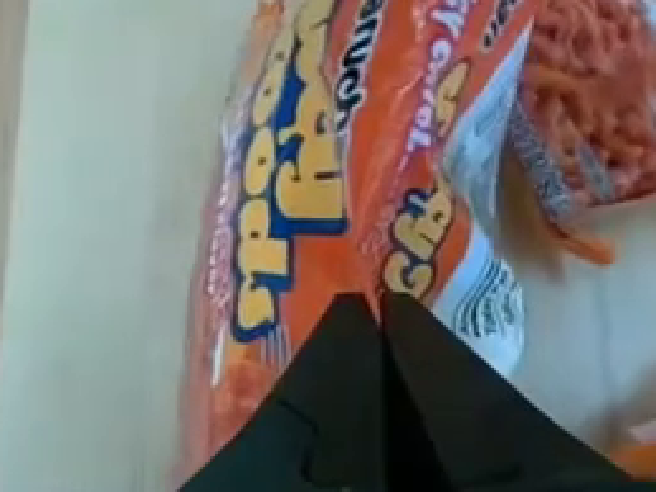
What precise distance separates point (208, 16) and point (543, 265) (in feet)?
0.39

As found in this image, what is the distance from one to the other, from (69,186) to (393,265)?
14.5 cm

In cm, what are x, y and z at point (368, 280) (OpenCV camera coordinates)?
(0.5, 0.4, 11.2)

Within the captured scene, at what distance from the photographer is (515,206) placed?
0.22 m

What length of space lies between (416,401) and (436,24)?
0.06 metres

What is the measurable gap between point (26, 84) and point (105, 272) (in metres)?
0.06

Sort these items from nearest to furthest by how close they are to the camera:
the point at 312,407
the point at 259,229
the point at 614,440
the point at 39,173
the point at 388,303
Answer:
the point at 312,407 < the point at 388,303 < the point at 259,229 < the point at 614,440 < the point at 39,173

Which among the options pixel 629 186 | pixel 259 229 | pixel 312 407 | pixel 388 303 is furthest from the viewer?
pixel 629 186

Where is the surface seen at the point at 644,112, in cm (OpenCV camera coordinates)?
(7.0, -3.0, 18.4)

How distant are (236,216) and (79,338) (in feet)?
0.37

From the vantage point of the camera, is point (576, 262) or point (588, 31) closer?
point (588, 31)

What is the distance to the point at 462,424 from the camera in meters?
0.07

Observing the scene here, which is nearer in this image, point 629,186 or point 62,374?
point 629,186

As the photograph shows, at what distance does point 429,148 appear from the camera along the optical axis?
0.382 feet

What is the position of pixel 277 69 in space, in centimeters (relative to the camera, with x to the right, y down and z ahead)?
(-0.8, -2.9, 13.1)

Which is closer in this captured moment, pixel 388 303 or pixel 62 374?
pixel 388 303

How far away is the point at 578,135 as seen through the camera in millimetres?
188

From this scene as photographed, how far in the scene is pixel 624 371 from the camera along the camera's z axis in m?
0.21

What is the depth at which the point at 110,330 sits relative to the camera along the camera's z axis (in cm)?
22.3

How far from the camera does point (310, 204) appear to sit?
119 millimetres

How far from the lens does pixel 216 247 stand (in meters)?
0.13

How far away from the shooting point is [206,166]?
23.0 cm

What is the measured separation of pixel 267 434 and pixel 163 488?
15.9cm
